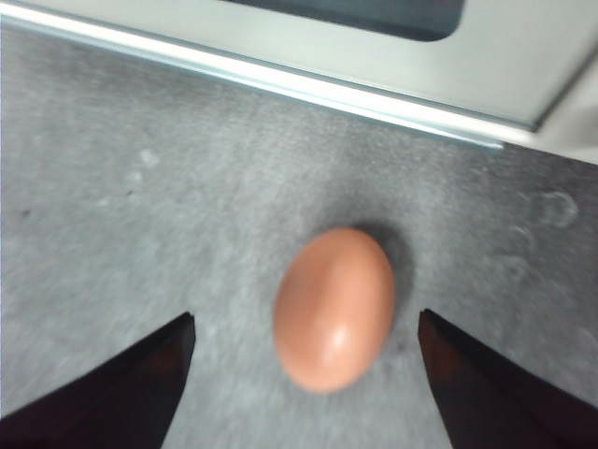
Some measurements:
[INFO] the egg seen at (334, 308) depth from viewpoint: 0.146m
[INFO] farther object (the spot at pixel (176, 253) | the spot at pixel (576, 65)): the spot at pixel (176, 253)
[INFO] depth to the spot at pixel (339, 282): 0.148m
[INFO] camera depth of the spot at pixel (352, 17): 0.127m
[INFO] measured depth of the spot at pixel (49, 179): 0.217m
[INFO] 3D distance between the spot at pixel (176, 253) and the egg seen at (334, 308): 0.089m
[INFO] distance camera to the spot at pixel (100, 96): 0.223m
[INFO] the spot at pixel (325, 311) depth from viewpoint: 0.146m
